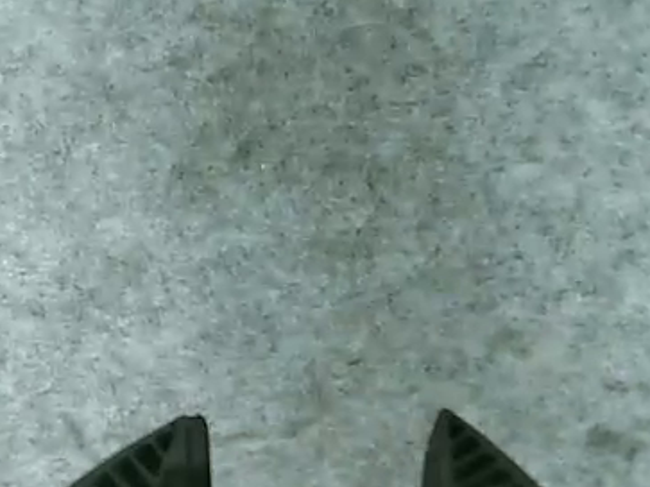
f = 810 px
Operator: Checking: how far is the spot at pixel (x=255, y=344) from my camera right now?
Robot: Maybe 0.181 metres.
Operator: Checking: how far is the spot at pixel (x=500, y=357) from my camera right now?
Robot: Maybe 0.186 metres.
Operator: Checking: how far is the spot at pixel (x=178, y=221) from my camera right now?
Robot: Maybe 0.178 metres.
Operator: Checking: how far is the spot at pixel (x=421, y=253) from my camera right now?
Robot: Maybe 0.183 metres.
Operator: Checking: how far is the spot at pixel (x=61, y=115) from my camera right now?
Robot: Maybe 0.175 metres.
